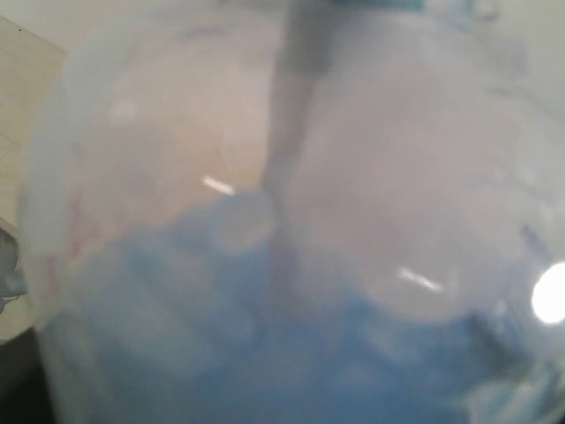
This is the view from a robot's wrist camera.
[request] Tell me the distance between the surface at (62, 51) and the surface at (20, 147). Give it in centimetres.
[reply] 16.4 centimetres.
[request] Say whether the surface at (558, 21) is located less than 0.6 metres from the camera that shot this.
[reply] Yes.
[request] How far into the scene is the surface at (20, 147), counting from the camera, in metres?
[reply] 0.285 metres.
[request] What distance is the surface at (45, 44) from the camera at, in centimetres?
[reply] 40.5 centimetres.
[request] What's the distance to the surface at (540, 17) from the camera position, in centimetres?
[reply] 31.6 centimetres.
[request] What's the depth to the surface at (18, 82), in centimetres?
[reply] 34.0 centimetres.
